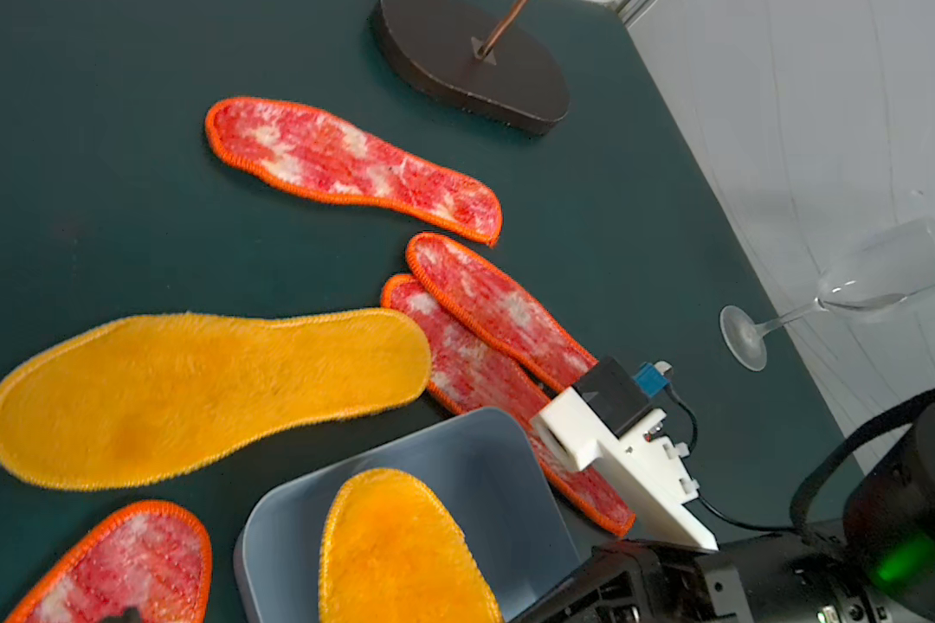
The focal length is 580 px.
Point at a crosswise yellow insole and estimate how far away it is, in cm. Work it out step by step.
Position in the image: (154, 393)
Edges: (182, 314), (226, 454)
Apparent span = √((226 − 182)² + (454 − 314)²) = 147 px
Actual span ≈ 7.3 cm
Depth = focal length × actual span / apparent span = 580 × 7.3 / 147 = 28.8 cm
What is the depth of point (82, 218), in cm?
31.5
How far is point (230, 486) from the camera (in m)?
0.30
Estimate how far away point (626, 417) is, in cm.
25.3
